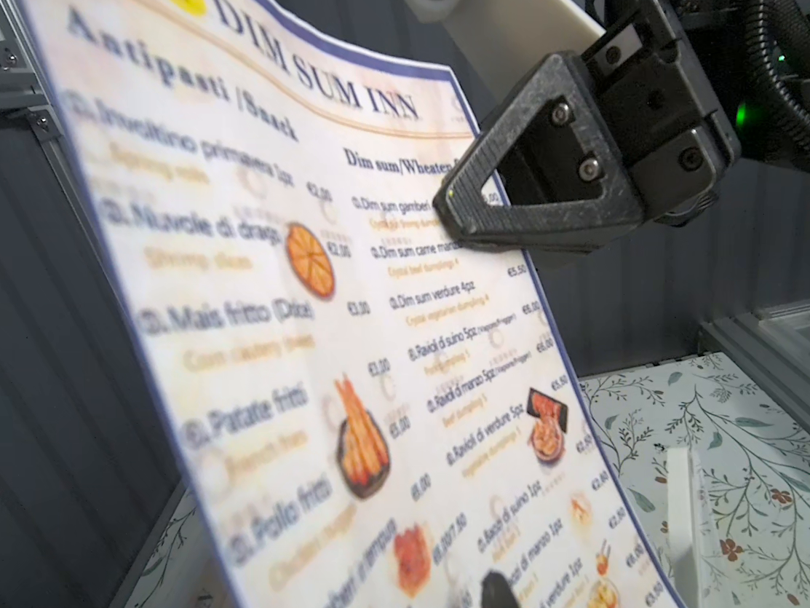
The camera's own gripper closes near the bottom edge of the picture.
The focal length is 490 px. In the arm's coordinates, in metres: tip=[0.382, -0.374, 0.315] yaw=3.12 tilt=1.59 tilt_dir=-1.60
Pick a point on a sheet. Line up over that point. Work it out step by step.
Sheet: at (375, 413)
Spot straight below the gripper: (432, 596)
Gap right in the picture ~ -0.005 m
Gap up in the picture ~ 0.022 m
Picture right, in the arm's axes = (cos(yaw), sin(yaw)) = (cos(3.12), sin(3.12)) = (-1.000, 0.022)
Picture up, in the arm's axes = (-sin(yaw), cos(yaw)) = (-0.022, -1.000)
Move = gap right * picture right + gap up * picture up = -0.005 * (-1.000, 0.022) + 0.022 * (-0.022, -1.000) = (0.005, -0.022) m
Target = tip + move = (0.382, -0.374) + (0.005, -0.022) = (0.387, -0.396) m
Length of the move = sqrt(0.005**2 + (-0.022)**2) = 0.023 m
Lined up to begin with (within 0.02 m)? 0.023 >= 0.02, so no
